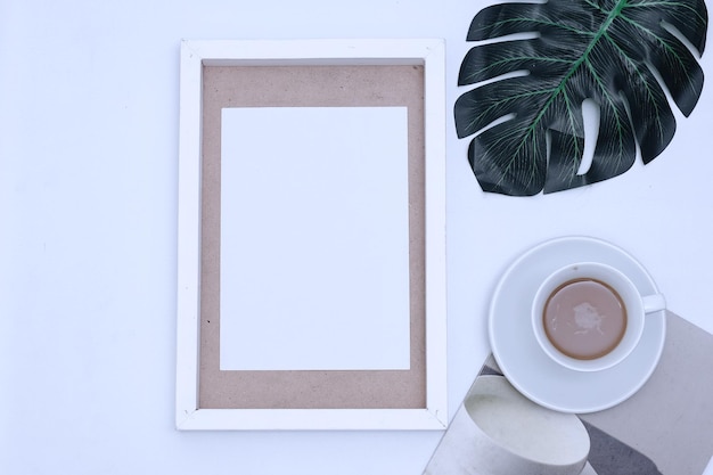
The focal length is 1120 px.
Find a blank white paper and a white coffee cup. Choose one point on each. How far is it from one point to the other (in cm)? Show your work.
Blank white paper: at (313, 239), depth ≈ 90.7 cm
White coffee cup: at (590, 316), depth ≈ 87.4 cm
Difference across the image ≈ 22.6 cm
Depth difference = 90.7 - 87.4 = 3.3 cm
Straight-line distance = √(difference across the image² + depth difference²) = √(22.6² + 3.3²) = 22.8 cm
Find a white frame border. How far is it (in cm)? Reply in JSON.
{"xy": [193, 230], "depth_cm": 89.5}
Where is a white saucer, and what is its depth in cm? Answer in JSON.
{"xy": [532, 355], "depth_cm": 89.1}
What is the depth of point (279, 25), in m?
0.918
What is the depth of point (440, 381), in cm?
88.5
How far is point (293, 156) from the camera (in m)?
0.910
